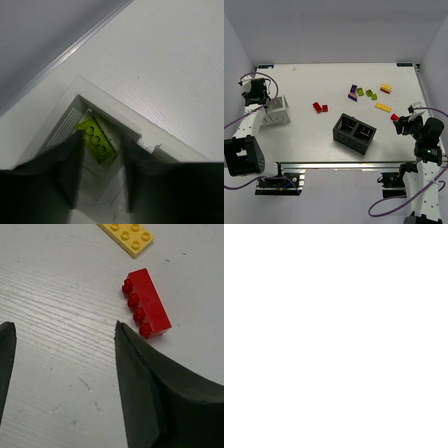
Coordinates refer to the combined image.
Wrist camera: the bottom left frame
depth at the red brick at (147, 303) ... 29.6 centimetres
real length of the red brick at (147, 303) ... 6.5 centimetres
